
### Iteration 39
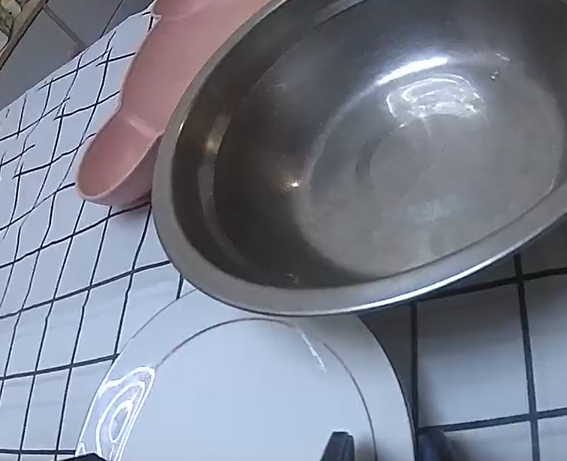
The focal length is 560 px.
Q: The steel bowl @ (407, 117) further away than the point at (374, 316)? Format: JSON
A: {"answer": true}

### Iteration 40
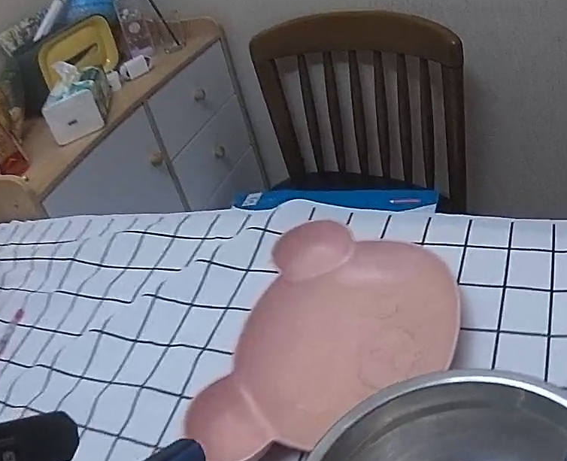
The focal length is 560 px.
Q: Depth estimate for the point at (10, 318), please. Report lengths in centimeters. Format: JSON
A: {"answer_cm": 58.7}
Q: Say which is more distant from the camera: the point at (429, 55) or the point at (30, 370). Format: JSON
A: {"answer": "point at (429, 55)"}
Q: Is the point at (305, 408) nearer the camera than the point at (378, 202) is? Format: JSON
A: {"answer": true}
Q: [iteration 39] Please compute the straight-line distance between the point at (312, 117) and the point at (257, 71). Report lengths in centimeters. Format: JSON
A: {"answer_cm": 3.4}
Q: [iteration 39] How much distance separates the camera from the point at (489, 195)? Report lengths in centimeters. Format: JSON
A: {"answer_cm": 20.1}

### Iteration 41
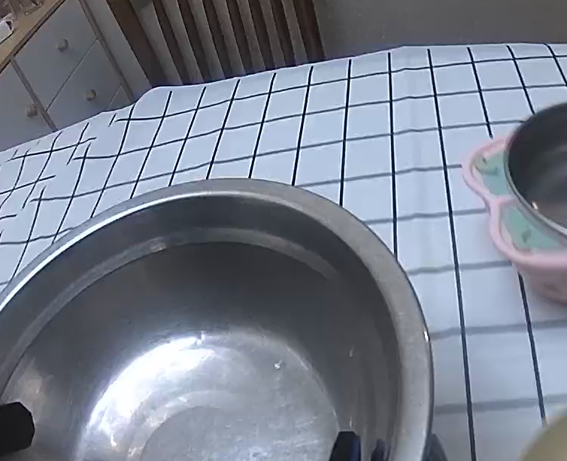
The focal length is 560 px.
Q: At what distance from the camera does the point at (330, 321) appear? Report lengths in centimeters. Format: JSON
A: {"answer_cm": 17.5}
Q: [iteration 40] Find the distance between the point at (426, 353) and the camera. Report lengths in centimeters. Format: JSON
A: {"answer_cm": 38.2}

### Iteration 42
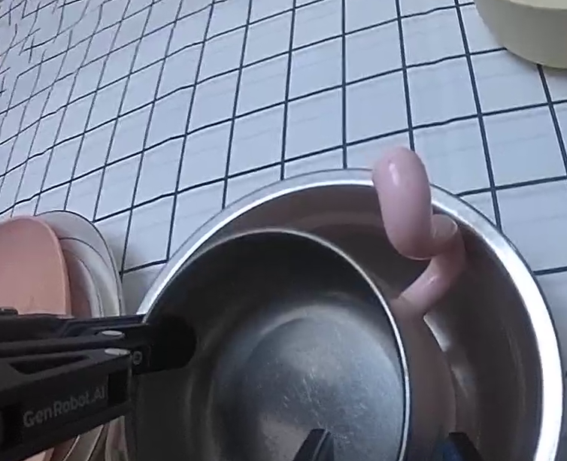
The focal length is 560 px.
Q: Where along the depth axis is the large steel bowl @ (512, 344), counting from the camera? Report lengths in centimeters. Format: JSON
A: {"answer_cm": 18.9}
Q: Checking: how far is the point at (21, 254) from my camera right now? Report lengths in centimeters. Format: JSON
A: {"answer_cm": 36.6}
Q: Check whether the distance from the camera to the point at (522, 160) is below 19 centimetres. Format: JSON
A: {"answer": false}

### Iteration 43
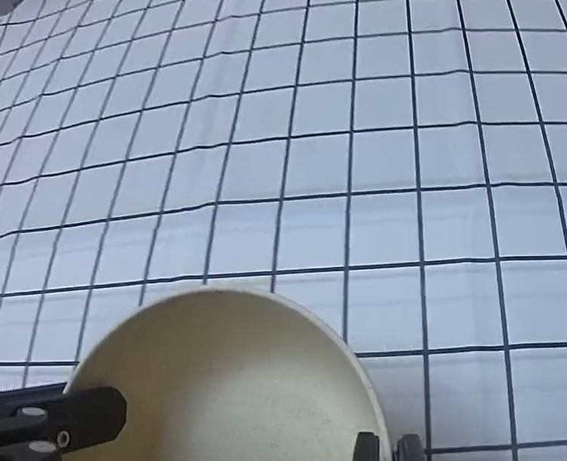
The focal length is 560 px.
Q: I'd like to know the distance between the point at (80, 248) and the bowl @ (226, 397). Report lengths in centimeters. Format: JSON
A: {"answer_cm": 20.5}
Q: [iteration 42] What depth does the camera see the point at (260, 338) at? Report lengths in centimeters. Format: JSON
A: {"answer_cm": 20.4}
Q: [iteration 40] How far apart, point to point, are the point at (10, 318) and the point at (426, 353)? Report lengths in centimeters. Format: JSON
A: {"answer_cm": 46.6}
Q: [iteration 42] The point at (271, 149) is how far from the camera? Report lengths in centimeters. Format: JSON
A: {"answer_cm": 34.3}
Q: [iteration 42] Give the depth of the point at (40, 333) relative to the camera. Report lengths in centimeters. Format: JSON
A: {"answer_cm": 19.5}
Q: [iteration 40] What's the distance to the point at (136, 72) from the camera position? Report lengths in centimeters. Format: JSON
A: {"answer_cm": 104.9}
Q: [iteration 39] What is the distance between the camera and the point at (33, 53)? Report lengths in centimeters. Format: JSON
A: {"answer_cm": 83.6}
